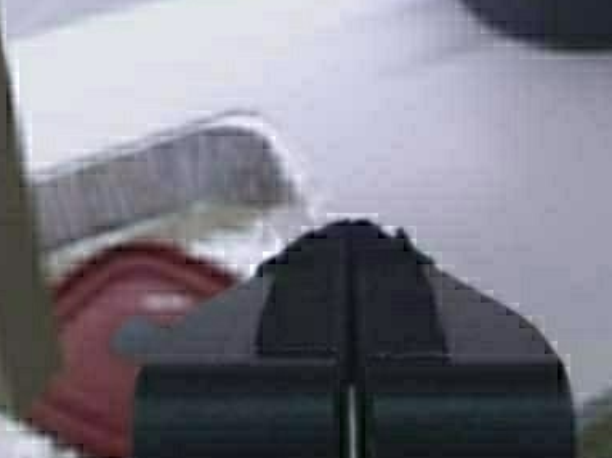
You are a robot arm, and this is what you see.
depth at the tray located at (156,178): 80 centimeters
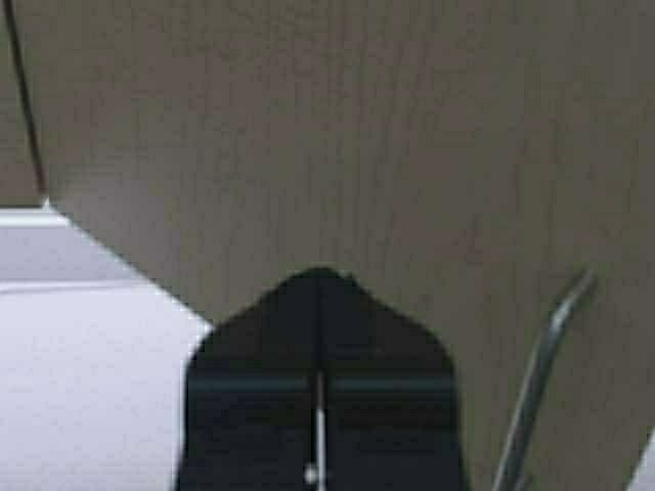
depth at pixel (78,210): 53 centimeters
